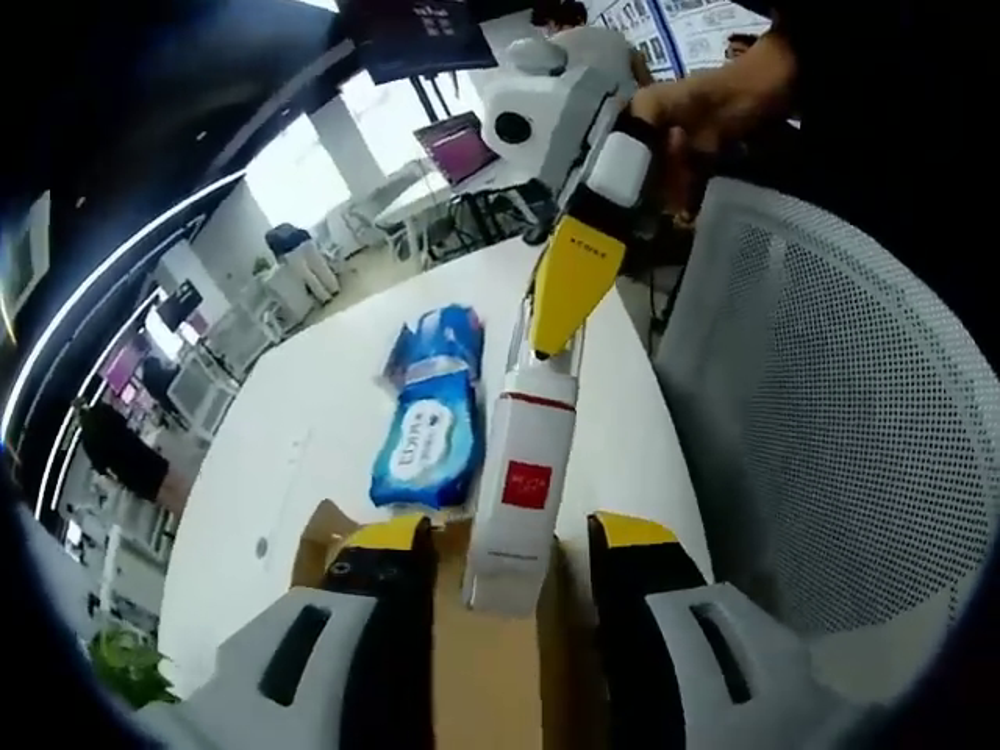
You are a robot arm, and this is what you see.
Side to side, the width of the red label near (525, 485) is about 1.5 cm.
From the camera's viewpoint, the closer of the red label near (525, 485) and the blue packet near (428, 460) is the red label.
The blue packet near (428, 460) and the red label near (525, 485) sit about 25.8 cm from each other.
